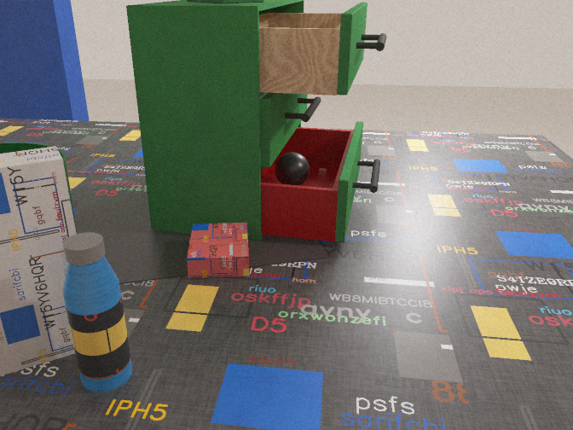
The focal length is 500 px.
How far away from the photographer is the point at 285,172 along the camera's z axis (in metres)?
0.798

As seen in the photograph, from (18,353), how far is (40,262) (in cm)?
9.1

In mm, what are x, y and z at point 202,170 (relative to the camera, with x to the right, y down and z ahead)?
(-109, -58, 650)

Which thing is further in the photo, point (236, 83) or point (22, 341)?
point (236, 83)

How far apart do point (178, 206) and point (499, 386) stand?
43.6cm

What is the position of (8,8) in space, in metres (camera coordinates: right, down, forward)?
(-0.936, -0.694, 1.657)

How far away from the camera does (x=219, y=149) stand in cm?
63.3

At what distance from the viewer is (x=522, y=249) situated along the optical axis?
2.196 feet

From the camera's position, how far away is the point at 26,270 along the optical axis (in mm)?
415

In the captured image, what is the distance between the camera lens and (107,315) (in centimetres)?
40.0

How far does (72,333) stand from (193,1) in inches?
18.24

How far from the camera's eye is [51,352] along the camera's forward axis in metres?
0.456

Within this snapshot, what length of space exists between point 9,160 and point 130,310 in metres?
0.210

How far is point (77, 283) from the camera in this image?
15.15 inches

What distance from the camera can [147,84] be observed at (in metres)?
0.616

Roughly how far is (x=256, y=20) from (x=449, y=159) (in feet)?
1.864

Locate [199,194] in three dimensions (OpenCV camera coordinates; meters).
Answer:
(-0.115, -0.028, 0.665)

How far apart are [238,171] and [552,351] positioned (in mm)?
394

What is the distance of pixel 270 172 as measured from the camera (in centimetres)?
89.2
